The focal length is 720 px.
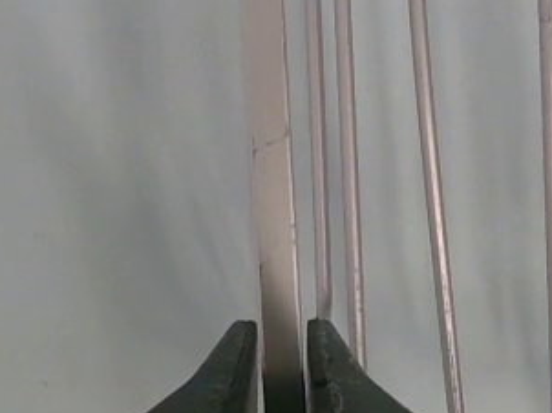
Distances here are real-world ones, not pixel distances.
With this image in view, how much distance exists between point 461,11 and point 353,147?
0.167ft

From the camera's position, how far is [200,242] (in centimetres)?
21.2

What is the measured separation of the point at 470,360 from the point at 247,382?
0.365ft

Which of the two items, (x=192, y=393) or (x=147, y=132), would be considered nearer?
(x=192, y=393)

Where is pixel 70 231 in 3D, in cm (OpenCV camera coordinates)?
(-6.1, 0.8, 21.3)

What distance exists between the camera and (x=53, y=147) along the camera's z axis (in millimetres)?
214

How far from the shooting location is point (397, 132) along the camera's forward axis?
0.694 ft

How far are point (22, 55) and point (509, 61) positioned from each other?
0.143 metres

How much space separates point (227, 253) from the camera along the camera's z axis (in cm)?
21.2

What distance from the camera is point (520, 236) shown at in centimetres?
20.9

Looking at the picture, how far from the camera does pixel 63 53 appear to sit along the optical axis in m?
0.214

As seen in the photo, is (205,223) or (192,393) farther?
(205,223)

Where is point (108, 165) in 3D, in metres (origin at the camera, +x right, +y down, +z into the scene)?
(-0.049, -0.012, 0.213)

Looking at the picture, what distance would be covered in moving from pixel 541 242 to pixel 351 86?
0.072m

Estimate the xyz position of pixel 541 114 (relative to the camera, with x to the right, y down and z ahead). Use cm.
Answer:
(7.8, -2.7, 20.9)

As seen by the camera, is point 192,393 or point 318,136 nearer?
point 192,393

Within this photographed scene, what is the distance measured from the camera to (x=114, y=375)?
0.213m

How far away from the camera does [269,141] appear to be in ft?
0.393

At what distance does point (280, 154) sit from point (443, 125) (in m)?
0.105

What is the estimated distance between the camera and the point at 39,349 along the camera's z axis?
0.213 metres

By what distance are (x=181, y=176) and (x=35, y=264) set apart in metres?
0.051
